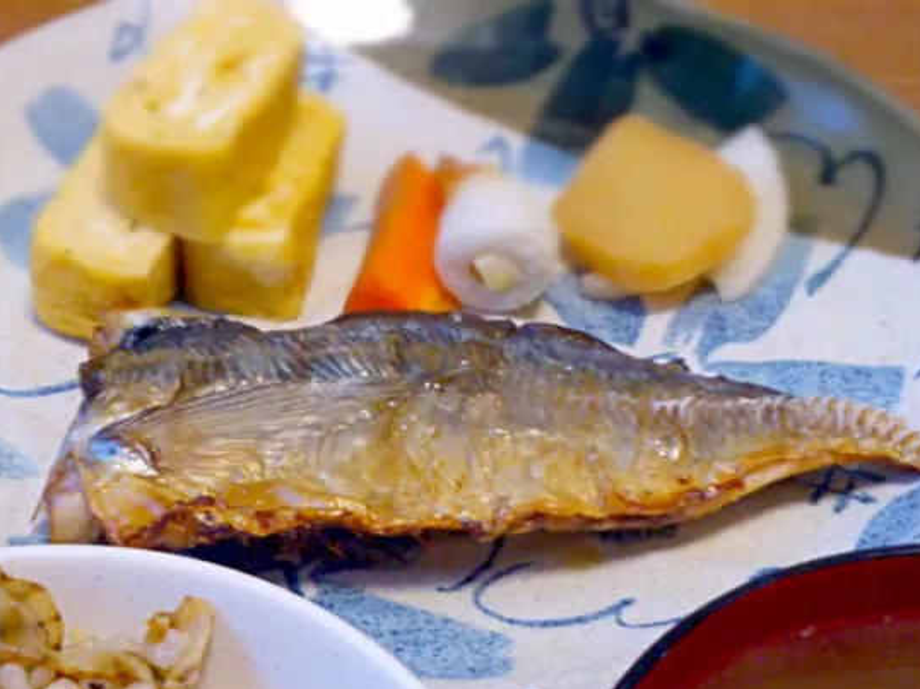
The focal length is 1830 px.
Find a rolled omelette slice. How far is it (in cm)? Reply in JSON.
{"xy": [272, 228], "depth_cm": 35.7}
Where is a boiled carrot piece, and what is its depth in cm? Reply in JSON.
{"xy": [404, 245], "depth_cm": 37.1}
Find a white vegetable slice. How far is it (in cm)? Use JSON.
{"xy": [765, 214], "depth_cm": 37.2}
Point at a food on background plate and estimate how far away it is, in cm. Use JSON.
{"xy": [426, 435], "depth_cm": 31.9}
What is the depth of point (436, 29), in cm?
40.9
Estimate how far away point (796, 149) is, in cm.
38.6
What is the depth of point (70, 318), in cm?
35.5
